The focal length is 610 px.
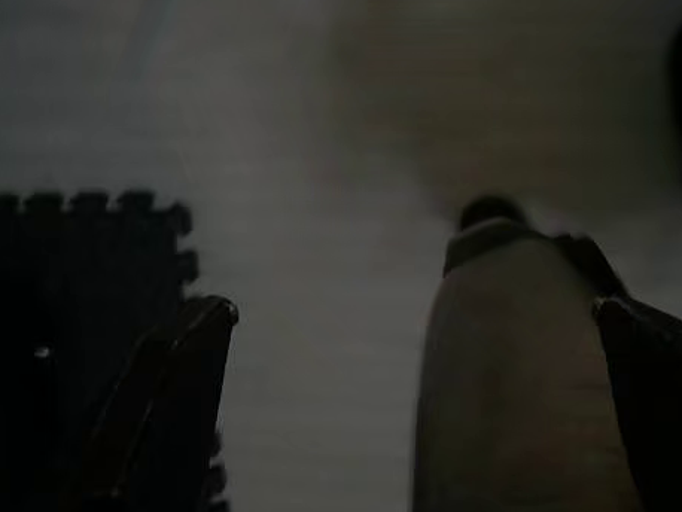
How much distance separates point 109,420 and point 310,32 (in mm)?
511

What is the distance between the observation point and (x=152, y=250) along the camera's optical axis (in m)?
0.599

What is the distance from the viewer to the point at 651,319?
0.303ft

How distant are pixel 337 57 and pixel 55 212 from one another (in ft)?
1.043

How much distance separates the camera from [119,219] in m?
0.601

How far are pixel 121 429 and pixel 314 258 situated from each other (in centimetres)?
51.5

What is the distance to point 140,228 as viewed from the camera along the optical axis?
59.7 centimetres

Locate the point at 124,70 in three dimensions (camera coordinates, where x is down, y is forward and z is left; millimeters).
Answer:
(-173, 578, 202)

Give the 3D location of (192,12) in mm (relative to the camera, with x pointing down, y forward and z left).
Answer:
(-218, 549, 132)

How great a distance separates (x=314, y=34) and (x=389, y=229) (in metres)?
0.186

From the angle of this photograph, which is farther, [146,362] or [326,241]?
[326,241]

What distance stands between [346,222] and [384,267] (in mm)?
56

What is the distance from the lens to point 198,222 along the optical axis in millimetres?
602

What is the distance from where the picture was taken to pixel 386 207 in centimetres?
56.1

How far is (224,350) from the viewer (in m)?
0.106

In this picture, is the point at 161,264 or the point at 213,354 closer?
the point at 213,354

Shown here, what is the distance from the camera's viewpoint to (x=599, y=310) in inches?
4.23

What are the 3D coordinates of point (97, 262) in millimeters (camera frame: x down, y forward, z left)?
(7, 615, 240)

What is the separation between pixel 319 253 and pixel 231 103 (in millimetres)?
161

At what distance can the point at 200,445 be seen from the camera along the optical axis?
0.296 feet
